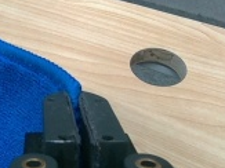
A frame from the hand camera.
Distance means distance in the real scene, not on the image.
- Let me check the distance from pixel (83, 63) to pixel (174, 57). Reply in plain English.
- Just about 86 mm.
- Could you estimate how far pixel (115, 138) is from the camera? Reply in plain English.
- Close to 79 mm.
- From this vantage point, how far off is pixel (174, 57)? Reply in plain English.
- Looks like 301 mm.
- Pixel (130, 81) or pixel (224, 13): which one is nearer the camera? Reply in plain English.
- Pixel (130, 81).
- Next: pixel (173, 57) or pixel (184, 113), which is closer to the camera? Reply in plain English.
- It looks like pixel (184, 113) is nearer.
